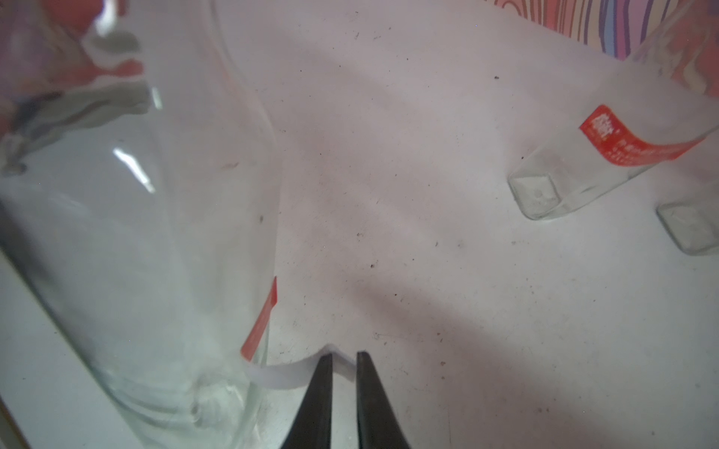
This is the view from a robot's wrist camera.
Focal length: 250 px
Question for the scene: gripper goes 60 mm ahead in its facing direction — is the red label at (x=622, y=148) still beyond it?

Yes

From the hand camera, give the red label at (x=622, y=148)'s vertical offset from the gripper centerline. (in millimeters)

Up: 55 mm

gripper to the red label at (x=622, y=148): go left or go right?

Right

